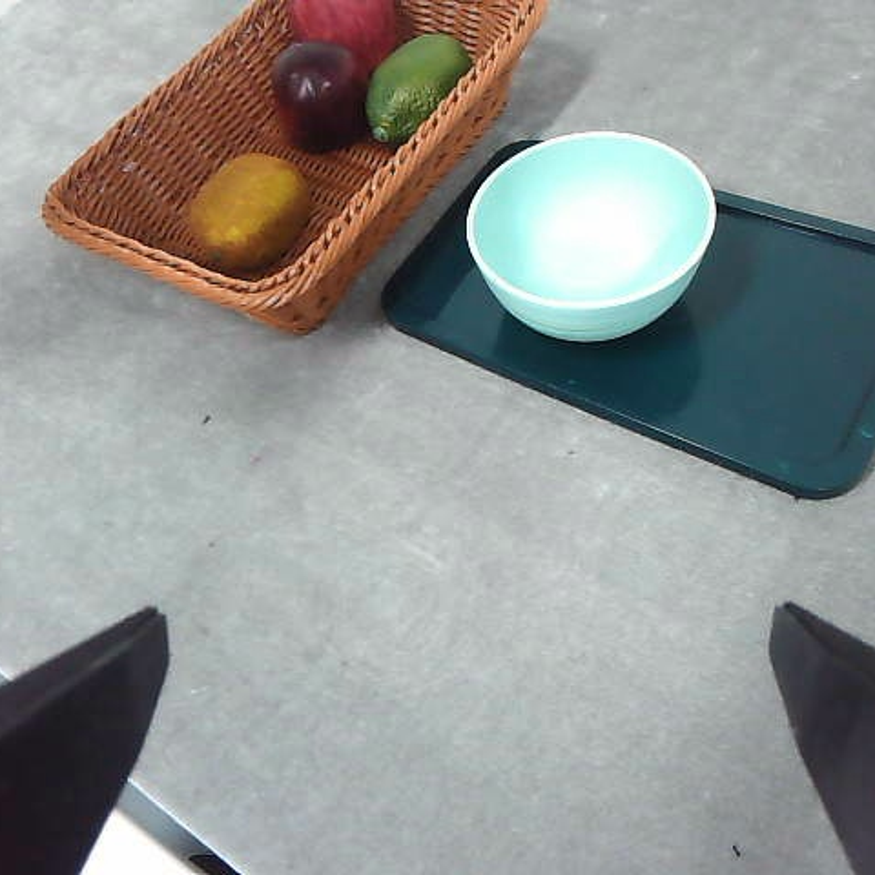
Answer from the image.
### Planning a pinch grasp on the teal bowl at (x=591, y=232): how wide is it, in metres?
roughly 0.122 m

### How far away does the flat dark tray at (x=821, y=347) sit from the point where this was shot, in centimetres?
roughly 40.4 cm

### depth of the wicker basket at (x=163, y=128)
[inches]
roughly 20.1 in

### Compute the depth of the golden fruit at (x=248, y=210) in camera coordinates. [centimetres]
roughly 45.0 cm

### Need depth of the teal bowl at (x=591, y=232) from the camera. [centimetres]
roughly 45.2 cm

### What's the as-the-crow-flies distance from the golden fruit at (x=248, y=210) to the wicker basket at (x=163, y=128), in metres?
roughly 0.112 m

